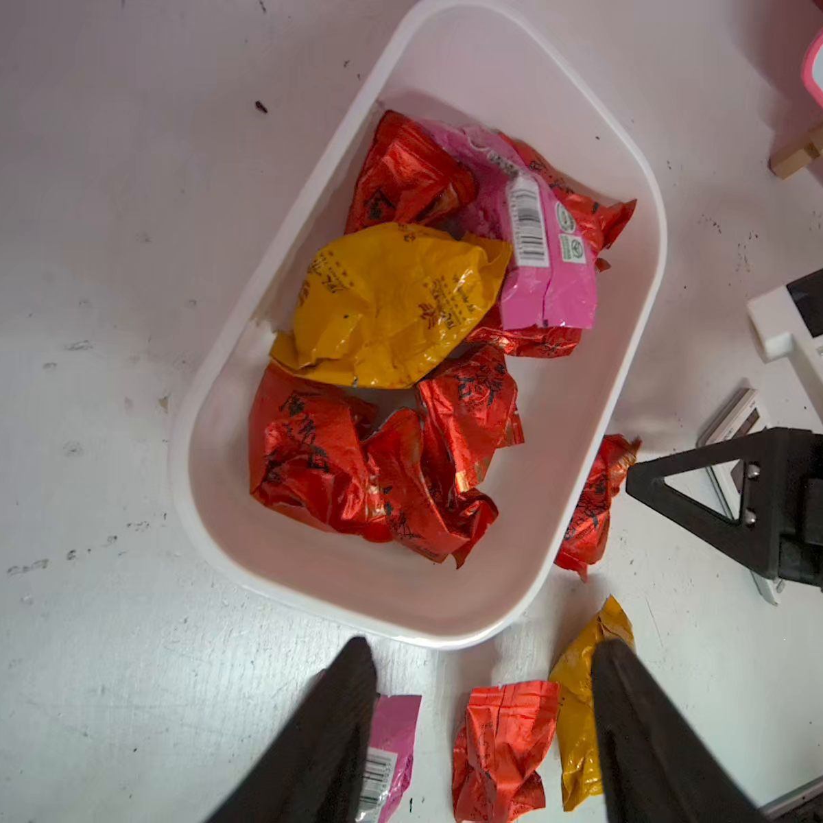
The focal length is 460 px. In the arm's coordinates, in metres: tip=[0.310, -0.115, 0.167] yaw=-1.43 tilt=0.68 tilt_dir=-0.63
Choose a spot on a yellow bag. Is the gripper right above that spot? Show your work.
Yellow bag: pixel (400, 289)
Where the gripper would land: (351, 534)
Offset right in the image ≈ 0.017 m
Offset up in the image ≈ 0.094 m
Image right, in the arm's axes = (cos(yaw), sin(yaw)) = (cos(-1.43), sin(-1.43)) = (0.140, -0.990)
Image up, in the arm's axes = (-sin(yaw), cos(yaw)) = (0.990, 0.140)
Move = offset right × image right + offset up × image up = 0.017 × (0.140, -0.990) + 0.094 × (0.990, 0.140) = (0.095, -0.004) m
Target = tip + move = (0.310, -0.115) + (0.095, -0.004) = (0.405, -0.119) m
Distance to move = √(0.095² + (-0.004)²) = 0.095 m
Lined up (within 0.02 m)? 0.095 ≥ 0.02, so no
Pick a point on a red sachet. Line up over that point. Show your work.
Red sachet: pixel (583, 546)
Where the gripper would land: (351, 534)
Offset right in the image ≈ 0.140 m
Offset up in the image ≈ -0.029 m
Image right, in the arm's axes = (cos(yaw), sin(yaw)) = (cos(-1.43), sin(-1.43)) = (0.140, -0.990)
Image up, in the arm's axes = (-sin(yaw), cos(yaw)) = (0.990, 0.140)
Move = offset right × image right + offset up × image up = 0.140 × (0.140, -0.990) + (-0.029) × (0.990, 0.140) = (-0.009, -0.143) m
Target = tip + move = (0.310, -0.115) + (-0.009, -0.143) = (0.301, -0.258) m
Distance to move = √((-0.009)² + (-0.143)²) = 0.143 m
Lined up to begin with (within 0.02 m)? 0.143 ≥ 0.02, so no
